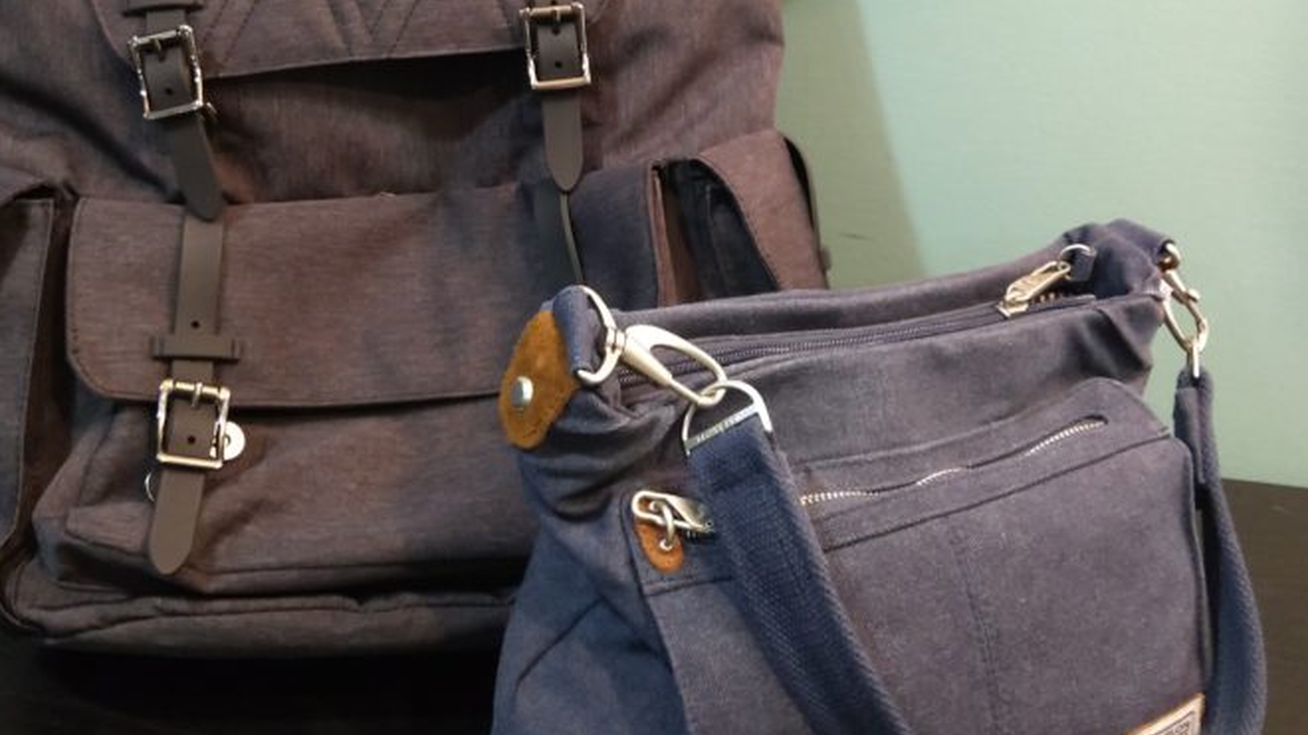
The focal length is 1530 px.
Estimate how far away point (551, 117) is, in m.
0.642
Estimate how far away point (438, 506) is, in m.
0.604
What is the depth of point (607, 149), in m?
0.658
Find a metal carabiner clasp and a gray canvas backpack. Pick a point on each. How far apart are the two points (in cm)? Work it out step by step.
Metal carabiner clasp: at (645, 359), depth ≈ 48.7 cm
Gray canvas backpack: at (329, 147), depth ≈ 66.4 cm
Gap across the image ≈ 15.4 cm
Depth gap = 66.4 - 48.7 = 17.7 cm
Total distance = √(gap across the image² + depth gap²) = √(15.4² + 17.7²) = 23.5 cm
